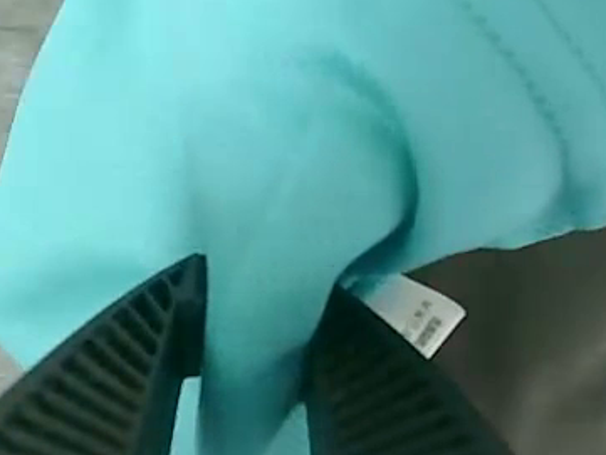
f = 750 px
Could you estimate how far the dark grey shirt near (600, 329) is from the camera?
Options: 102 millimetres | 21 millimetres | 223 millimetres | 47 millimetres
223 millimetres
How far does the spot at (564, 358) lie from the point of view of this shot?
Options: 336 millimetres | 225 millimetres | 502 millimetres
225 millimetres
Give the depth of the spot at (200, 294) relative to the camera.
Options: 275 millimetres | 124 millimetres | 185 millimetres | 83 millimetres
124 millimetres
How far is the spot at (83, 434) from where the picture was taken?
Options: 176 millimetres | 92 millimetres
92 millimetres
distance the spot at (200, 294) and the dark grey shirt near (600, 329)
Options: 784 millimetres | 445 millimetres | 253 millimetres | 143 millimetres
143 millimetres
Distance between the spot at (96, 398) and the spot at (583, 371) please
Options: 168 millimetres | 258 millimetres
168 millimetres
